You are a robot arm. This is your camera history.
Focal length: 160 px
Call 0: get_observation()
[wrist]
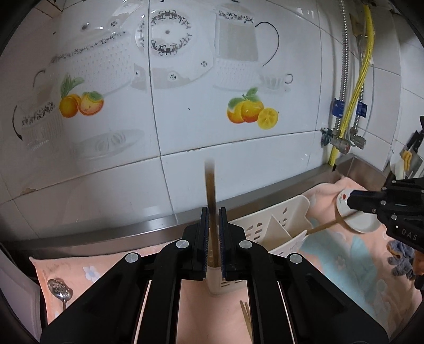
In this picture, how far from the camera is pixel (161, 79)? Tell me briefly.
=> It's about 16.5 centimetres away.
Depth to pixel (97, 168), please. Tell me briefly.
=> Approximately 18.1 centimetres.
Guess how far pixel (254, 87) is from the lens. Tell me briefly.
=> Around 21.4 centimetres.
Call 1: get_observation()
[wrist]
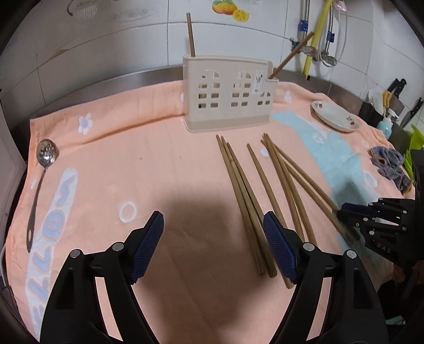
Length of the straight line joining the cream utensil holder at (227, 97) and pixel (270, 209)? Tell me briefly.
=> I get 20.4 centimetres.
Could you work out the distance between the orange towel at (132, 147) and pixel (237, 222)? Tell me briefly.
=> 21.6 centimetres or so.
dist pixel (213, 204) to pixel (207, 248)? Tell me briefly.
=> About 5.6 centimetres.
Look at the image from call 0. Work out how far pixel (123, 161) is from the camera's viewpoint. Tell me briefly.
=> The camera is 19.4 centimetres from pixel (123, 161).
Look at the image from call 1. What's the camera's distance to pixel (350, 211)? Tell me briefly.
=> It's about 15.8 centimetres away.
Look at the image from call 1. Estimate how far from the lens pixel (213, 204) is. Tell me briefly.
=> 19.4 centimetres, roughly.
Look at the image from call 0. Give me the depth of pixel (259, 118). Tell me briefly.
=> The camera is 24.4 centimetres from pixel (259, 118).
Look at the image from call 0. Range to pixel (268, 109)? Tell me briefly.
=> Approximately 24.2 centimetres.
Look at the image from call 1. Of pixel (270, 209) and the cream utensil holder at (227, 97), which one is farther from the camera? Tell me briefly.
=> The cream utensil holder at (227, 97) is further away.
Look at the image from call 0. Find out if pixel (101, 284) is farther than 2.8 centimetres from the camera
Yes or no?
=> Yes
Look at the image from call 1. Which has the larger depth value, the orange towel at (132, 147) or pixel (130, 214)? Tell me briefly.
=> The orange towel at (132, 147) is further.
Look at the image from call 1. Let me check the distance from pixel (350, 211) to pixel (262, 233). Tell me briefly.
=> Just about 13.2 centimetres.
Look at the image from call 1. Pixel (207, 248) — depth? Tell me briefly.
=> Pixel (207, 248) sits about 15.5 centimetres away.
